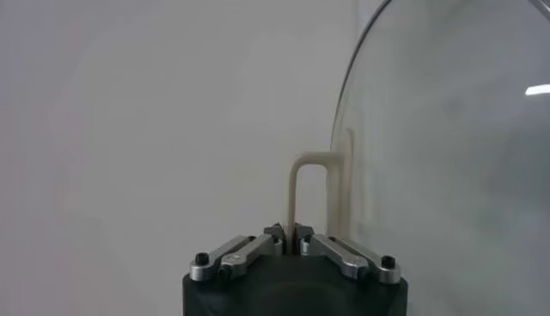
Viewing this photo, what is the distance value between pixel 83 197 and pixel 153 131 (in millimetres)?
169

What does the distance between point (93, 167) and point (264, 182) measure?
30.2 centimetres

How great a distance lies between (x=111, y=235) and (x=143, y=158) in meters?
0.150

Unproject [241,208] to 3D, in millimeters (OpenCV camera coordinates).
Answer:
(-59, 80, 502)

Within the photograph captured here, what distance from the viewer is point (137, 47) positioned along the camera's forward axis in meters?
0.490

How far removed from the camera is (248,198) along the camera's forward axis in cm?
50.2

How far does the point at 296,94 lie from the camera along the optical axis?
500 mm

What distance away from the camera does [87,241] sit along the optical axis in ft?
1.650

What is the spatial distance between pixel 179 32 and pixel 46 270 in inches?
19.09

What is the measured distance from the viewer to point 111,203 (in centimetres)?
49.8

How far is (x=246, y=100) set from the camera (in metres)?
0.500

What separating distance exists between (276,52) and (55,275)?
56.0 centimetres

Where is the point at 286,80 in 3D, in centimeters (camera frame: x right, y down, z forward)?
(2.0, -14.5, 50.0)

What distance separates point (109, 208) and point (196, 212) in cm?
15.4

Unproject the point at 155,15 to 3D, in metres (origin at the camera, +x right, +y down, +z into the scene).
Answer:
(-0.208, -0.256, 0.488)

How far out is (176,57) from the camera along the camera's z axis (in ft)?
1.617

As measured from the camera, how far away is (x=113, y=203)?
1.635 feet

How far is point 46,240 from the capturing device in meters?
0.500
